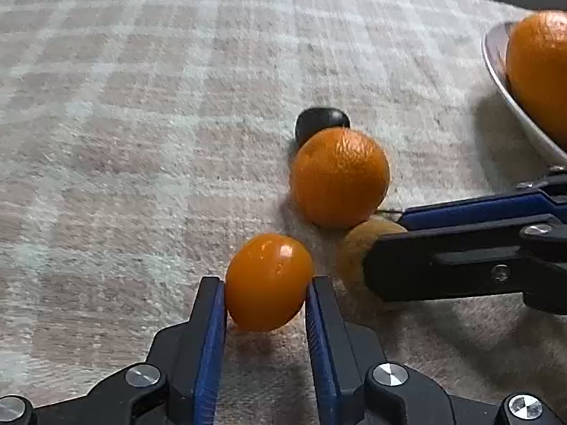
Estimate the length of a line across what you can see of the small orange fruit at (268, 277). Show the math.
True size ≈ 2.9 cm
Edges: (249, 331), (284, 235)
Size in pixels = √((284 − 249)² + (331 − 235)²) = 102 px
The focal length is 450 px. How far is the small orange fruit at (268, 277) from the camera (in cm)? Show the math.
Distance from the camera = focal length × true size / size in pixels = 450 × 2.9 / 102 = 12.8 cm
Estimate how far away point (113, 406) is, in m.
0.069
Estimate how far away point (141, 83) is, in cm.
21.0
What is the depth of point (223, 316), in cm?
10.9
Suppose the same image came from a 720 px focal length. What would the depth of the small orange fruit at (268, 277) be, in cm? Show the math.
Distance from the camera = focal length × true size / size in pixels = 720 × 2.9 / 102 = 20.5 cm
